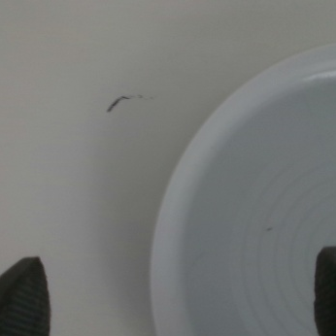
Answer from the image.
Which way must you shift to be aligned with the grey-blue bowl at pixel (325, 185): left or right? right
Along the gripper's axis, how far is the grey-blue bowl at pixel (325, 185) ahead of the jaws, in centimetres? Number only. 8.2
